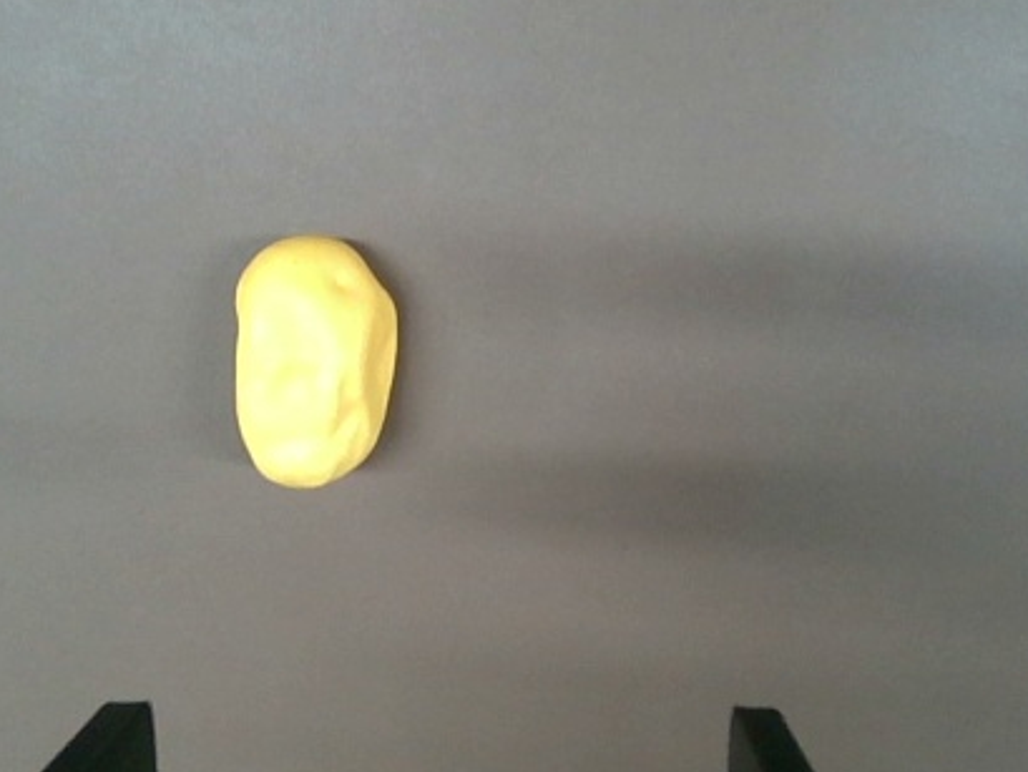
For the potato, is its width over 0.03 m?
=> yes
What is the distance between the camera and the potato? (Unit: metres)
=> 0.34 m
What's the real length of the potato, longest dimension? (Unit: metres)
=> 0.09 m
